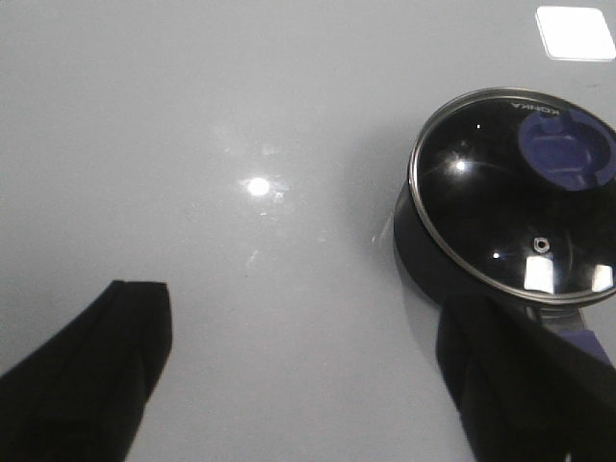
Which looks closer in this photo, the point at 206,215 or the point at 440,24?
the point at 206,215

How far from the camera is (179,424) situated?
342mm

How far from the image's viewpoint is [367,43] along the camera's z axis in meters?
0.519

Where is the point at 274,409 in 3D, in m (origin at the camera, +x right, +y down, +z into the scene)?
(-0.025, 0.147, 0.350)

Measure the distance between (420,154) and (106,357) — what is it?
304 mm

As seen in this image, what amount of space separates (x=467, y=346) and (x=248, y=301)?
308mm

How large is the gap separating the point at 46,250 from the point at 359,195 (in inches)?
10.67

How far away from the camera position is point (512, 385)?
0.081m

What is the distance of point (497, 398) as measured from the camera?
7.9 cm

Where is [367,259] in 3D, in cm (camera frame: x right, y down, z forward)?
(5.0, 4.3, 40.6)

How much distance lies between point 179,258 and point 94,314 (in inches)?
12.38

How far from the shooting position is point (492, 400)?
81 mm

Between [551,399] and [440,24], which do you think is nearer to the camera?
[551,399]

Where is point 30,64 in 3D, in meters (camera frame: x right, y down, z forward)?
(-0.282, -0.146, 0.481)

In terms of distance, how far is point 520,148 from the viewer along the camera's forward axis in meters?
0.295

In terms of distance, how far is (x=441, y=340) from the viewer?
105 millimetres

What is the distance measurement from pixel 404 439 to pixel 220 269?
0.192 meters

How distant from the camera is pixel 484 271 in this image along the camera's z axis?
31.2 cm

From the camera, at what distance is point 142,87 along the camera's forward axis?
47.6 cm

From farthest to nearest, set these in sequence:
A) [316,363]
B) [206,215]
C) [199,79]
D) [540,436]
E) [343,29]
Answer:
1. [343,29]
2. [199,79]
3. [206,215]
4. [316,363]
5. [540,436]

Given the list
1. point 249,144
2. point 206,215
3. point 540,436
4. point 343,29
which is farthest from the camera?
point 343,29

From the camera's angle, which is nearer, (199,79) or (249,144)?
(249,144)

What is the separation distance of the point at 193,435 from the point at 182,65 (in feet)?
1.143
